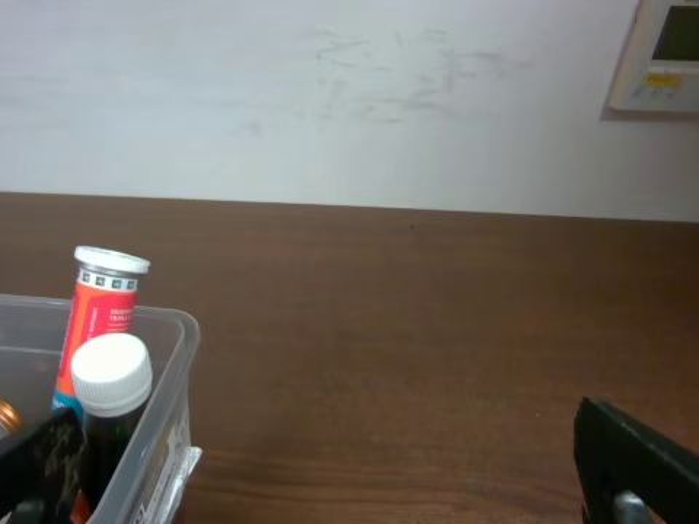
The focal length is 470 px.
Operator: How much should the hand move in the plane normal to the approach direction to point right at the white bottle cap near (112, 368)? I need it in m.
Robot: It's 0.079 m to the left and 0.046 m down.
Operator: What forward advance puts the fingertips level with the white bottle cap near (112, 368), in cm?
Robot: Approximately 8.1 cm.
